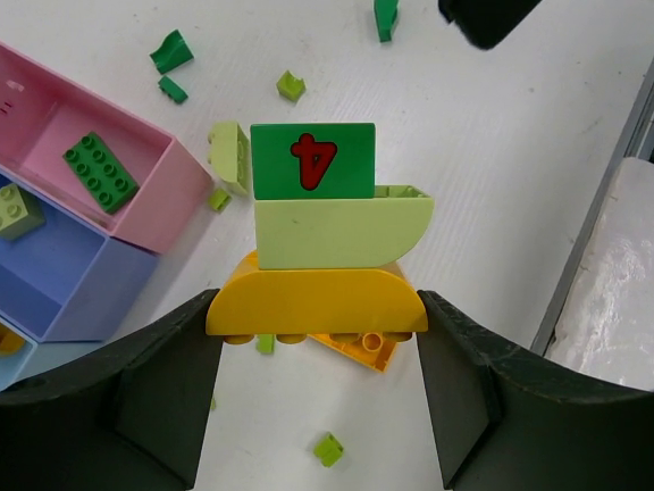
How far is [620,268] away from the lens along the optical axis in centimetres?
30.4

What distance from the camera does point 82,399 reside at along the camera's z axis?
67 millimetres

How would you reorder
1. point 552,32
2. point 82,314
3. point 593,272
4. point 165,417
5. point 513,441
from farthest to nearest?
point 552,32
point 593,272
point 82,314
point 165,417
point 513,441

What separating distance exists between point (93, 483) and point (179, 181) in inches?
10.23

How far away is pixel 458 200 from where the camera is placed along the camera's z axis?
1.080 ft

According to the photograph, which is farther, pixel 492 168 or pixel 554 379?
pixel 492 168

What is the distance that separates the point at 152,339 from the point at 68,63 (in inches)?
15.24

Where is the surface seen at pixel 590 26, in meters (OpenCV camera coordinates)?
(0.210, -0.174, 0.348)

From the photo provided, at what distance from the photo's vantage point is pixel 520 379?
0.073 m

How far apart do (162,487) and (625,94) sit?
392 mm

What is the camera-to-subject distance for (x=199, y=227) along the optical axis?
0.345m

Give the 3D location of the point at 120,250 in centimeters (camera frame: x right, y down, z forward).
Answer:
(-13.3, 0.3, 28.9)

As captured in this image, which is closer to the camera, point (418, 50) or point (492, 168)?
point (492, 168)

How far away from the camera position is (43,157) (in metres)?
0.369

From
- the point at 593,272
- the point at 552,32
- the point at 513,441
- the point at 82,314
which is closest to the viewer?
the point at 513,441

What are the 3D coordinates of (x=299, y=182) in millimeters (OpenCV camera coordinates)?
(-7, -16, 116)

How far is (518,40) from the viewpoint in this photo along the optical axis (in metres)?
0.351

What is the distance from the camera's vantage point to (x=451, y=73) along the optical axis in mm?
351

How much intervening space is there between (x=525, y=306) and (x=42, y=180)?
37.6 cm

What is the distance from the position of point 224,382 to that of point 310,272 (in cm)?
22.8

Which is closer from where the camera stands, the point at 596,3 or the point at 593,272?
the point at 593,272

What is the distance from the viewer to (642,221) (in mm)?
309

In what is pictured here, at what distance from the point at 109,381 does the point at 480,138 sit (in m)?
0.322
